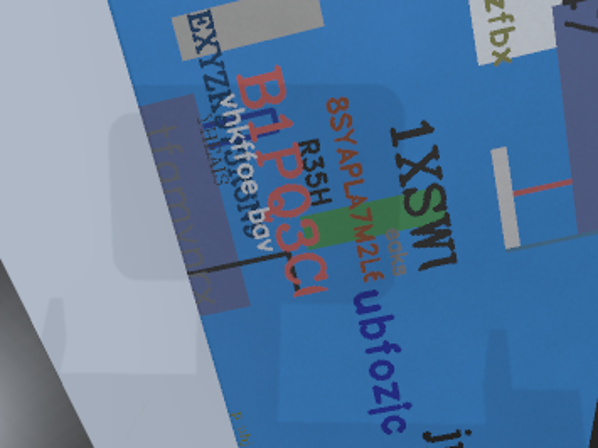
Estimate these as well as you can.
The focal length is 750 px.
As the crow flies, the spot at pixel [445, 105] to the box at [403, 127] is 9 millimetres.
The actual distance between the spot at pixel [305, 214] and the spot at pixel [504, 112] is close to 42 millimetres.
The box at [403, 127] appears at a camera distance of 144 millimetres.
